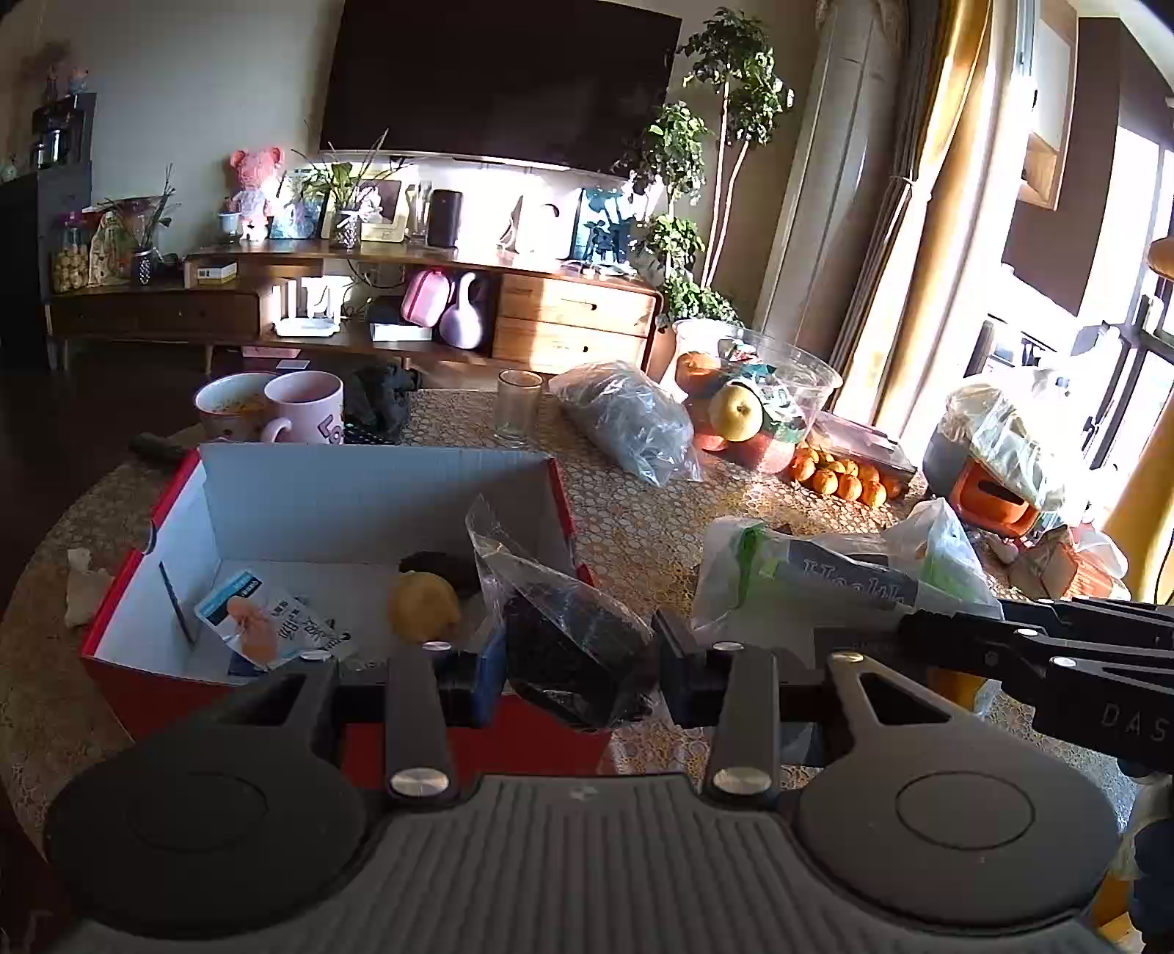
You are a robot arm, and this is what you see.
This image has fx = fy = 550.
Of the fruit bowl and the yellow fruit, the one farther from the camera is the fruit bowl.
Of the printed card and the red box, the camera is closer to the red box.
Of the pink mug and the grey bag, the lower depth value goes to the pink mug.
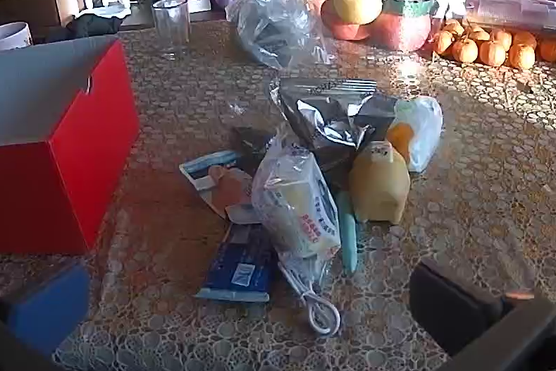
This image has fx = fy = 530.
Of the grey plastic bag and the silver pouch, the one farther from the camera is the grey plastic bag.
